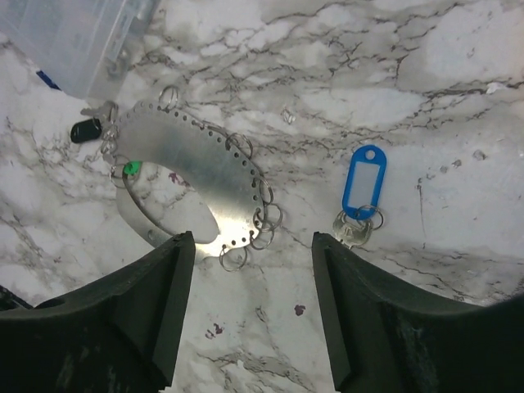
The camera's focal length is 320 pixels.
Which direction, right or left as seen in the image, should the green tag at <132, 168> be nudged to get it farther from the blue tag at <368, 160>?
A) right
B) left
B
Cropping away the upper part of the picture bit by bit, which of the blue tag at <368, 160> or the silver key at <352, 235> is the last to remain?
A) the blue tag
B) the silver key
B
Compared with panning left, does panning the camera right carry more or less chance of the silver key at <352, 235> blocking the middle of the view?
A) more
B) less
A
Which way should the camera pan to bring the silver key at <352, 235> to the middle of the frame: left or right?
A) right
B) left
A
